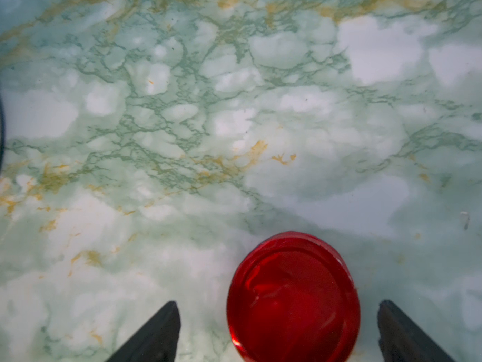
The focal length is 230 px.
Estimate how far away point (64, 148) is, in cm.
15.5
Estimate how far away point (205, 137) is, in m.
0.14
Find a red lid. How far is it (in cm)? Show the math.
Position in the image: (293, 298)
Edge pixels: (230, 285), (359, 328)
Span in pixels = sqrt((359 - 230)^2 + (328 - 285)^2) = 136 px
Actual span ≈ 5.6 cm
Depth = focal length * actual span / span in pixels = 230 * 5.6 / 136 = 9.5 cm
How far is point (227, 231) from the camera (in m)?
0.13
